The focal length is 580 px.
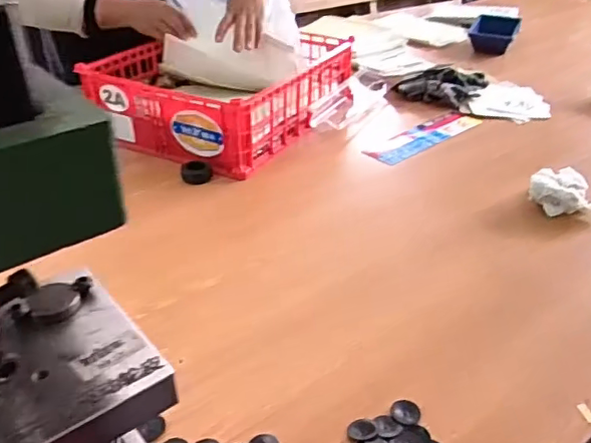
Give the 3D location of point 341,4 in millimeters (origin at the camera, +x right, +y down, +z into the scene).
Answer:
(184, -864, 2285)

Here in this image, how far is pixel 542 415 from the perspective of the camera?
0.572 m

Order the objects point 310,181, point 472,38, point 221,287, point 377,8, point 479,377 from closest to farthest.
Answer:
1. point 479,377
2. point 221,287
3. point 310,181
4. point 472,38
5. point 377,8

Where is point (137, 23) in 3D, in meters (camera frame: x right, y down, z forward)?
(-0.302, -0.380, 1.114)

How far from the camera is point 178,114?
964 millimetres

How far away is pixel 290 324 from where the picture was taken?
668 mm

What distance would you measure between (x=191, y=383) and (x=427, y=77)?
0.879 metres

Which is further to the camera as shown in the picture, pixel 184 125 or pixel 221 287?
pixel 184 125

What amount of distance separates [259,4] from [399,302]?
65.6cm

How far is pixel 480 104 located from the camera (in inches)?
45.54

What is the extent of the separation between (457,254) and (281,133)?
16.18 inches

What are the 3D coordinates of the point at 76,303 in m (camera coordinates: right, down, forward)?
(-0.105, 0.039, 0.282)

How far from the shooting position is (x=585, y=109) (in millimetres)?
1202

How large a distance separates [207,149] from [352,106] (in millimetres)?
391

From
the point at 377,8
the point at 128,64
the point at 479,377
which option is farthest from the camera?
the point at 377,8

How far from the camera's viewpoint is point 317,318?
676 millimetres

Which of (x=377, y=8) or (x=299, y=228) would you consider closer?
(x=299, y=228)

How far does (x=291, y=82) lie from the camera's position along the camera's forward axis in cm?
100.5

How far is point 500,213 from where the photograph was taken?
0.863 meters

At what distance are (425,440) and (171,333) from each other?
0.958ft

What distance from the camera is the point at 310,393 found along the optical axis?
590 mm

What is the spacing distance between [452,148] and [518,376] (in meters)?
0.523

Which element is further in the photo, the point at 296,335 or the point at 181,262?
the point at 181,262
